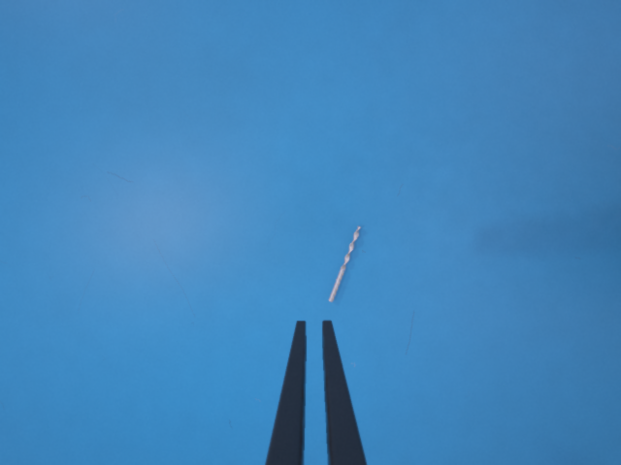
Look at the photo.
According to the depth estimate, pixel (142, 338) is 0.254m from the camera.
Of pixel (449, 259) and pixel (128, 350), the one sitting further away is pixel (128, 350).
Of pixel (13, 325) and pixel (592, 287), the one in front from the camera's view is pixel (592, 287).
